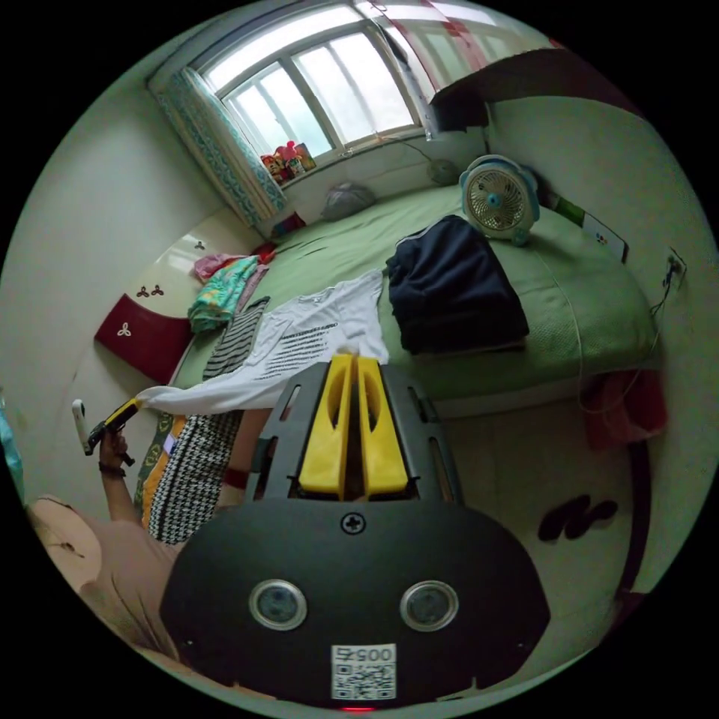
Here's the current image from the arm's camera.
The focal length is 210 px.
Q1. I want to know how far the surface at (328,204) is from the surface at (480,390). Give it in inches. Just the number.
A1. 65.1

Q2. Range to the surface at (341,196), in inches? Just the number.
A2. 50.7

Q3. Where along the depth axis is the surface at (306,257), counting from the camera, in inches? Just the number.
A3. 43.9

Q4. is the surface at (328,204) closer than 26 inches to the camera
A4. no

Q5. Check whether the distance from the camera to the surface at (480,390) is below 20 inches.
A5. yes

